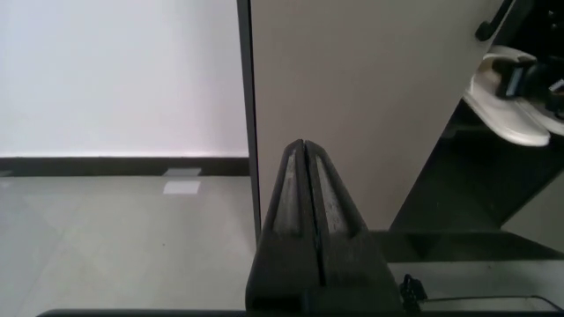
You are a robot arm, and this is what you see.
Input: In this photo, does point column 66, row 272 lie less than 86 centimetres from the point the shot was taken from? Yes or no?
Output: Yes
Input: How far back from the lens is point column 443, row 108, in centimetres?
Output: 25.0
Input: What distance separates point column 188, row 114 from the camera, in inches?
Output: 19.2
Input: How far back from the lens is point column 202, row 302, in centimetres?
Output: 42.7
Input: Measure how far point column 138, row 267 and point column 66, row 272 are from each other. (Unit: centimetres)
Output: 11.0
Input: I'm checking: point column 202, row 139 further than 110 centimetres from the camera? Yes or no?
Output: No
